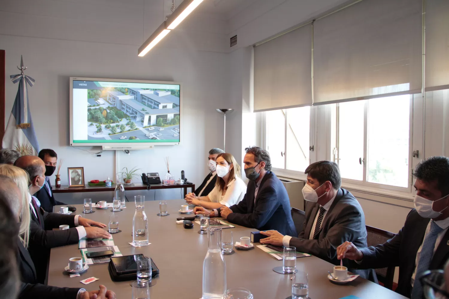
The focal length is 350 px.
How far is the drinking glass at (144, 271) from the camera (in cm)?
158.7
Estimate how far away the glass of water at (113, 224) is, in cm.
254.3
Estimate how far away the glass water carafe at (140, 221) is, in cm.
227.5
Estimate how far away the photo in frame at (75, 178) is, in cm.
531.2
